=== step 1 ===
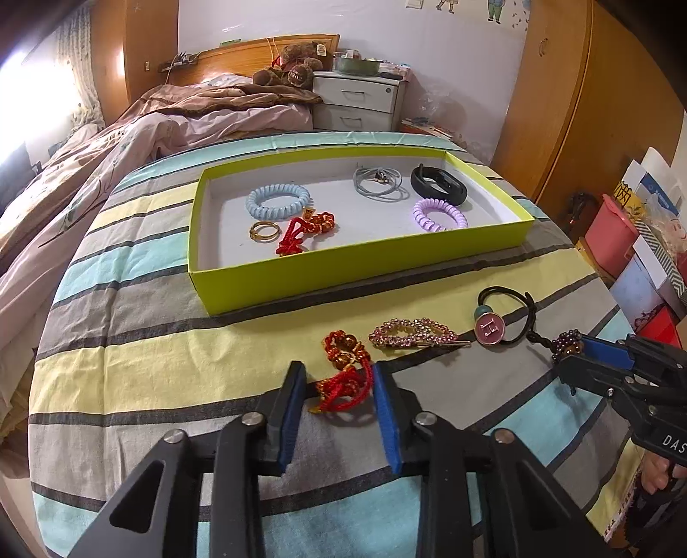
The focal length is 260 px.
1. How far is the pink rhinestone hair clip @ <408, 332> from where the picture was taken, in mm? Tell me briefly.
144 mm from the camera.
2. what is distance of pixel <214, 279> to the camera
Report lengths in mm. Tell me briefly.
121 mm.
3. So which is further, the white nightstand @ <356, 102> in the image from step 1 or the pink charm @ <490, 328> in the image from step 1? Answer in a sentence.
The more distant is the white nightstand.
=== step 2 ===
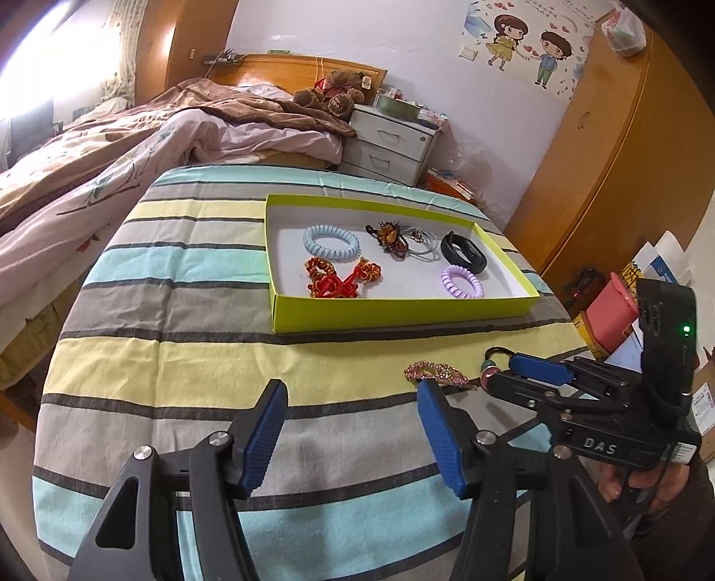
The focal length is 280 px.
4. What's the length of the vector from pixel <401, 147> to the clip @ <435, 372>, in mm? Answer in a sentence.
It's about 1196 mm.
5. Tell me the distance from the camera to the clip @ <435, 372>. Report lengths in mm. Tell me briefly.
Looks like 191 mm.
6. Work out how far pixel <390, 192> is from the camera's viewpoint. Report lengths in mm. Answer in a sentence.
It's 412 mm away.
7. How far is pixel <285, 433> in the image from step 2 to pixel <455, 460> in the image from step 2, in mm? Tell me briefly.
Roughly 98 mm.
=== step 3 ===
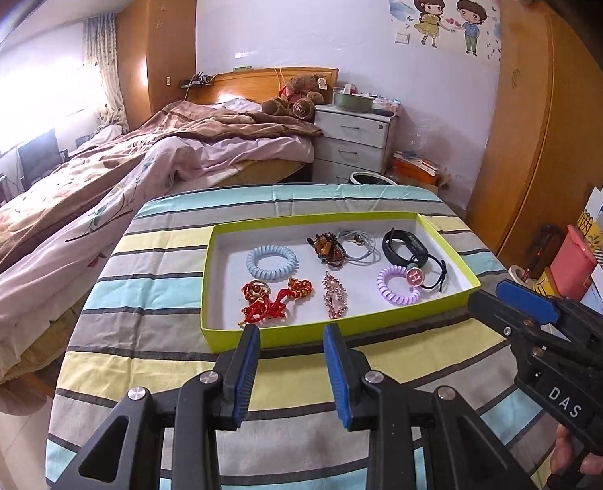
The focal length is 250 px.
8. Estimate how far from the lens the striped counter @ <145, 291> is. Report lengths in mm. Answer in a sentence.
It's roughly 224 mm from the lens.
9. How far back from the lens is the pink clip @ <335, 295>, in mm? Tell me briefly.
Approximately 236 mm.
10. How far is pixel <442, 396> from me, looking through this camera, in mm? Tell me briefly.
Around 60 mm.
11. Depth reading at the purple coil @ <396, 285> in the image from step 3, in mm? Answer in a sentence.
I'd say 251 mm.
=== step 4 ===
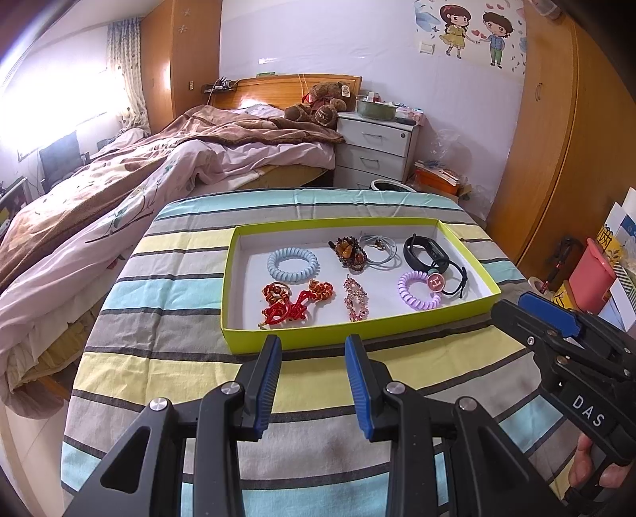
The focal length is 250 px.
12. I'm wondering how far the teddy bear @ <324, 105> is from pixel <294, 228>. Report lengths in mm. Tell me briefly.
Around 1131 mm.
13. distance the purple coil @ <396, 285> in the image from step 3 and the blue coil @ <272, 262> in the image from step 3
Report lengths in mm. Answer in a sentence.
My estimate is 141 mm.
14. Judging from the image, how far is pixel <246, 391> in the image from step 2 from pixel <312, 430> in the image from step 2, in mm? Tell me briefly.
Looks like 44 mm.
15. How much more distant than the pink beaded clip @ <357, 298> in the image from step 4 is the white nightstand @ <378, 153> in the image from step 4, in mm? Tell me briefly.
869 mm farther.
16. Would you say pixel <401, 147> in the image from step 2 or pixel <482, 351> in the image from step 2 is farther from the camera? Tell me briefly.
Pixel <401, 147> in the image from step 2, I'd say.
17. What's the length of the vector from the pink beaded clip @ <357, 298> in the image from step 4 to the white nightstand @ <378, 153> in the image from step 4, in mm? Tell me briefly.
About 1125 mm, straight-line.
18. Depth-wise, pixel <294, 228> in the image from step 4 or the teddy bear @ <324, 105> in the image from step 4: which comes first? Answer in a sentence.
That's pixel <294, 228> in the image from step 4.
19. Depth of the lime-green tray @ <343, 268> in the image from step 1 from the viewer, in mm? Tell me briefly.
About 150 mm.
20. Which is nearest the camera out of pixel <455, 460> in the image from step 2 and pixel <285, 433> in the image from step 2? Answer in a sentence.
Pixel <455, 460> in the image from step 2 is the nearer one.
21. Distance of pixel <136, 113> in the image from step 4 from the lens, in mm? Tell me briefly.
Estimated at 1557 mm.
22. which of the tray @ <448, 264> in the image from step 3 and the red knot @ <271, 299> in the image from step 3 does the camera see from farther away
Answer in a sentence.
The tray is farther.
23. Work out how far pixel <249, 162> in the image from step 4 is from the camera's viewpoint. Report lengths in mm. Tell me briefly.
821 mm, roughly.
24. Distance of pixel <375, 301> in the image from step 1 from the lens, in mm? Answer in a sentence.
That's 160 mm.
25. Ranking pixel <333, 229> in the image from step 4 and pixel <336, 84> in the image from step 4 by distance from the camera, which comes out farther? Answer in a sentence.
Pixel <336, 84> in the image from step 4 is deeper.
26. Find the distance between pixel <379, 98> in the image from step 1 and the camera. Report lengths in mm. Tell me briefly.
Depth: 904 mm.
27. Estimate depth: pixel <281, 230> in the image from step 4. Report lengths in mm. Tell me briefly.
Somewhere near 288 mm.
